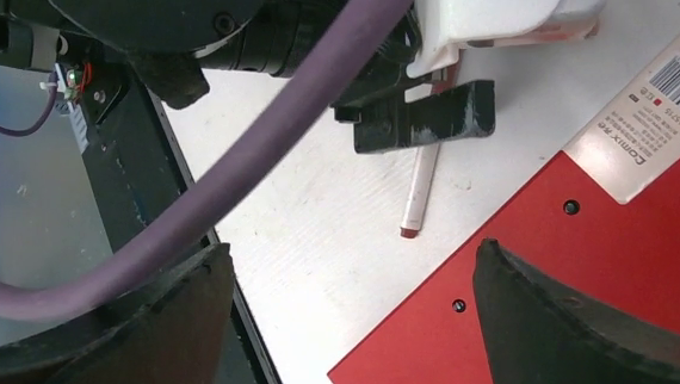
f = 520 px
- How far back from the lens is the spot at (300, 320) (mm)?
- It's roughly 398 mm from the lens.
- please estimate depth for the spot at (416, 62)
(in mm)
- Approximately 197 mm.
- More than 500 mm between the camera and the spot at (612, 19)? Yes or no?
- No
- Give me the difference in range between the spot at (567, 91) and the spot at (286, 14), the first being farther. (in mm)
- The gap is 94 mm.
